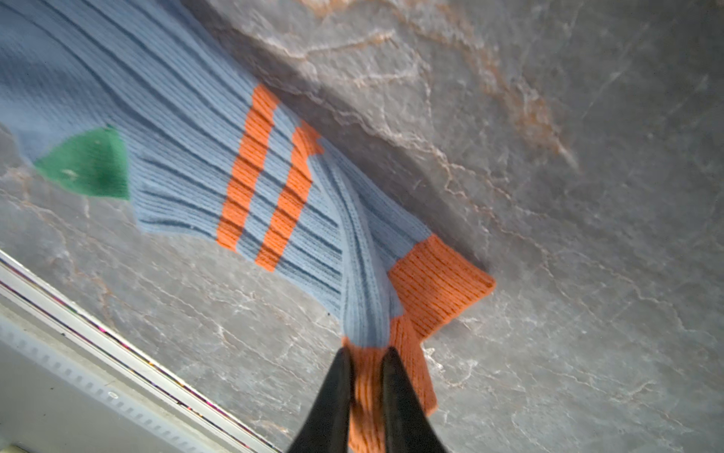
how much sideways and how much vertical for the gripper to target the sock seen at (237, 176)
[inches] Positive means right and up.
[-2.1, 2.2]
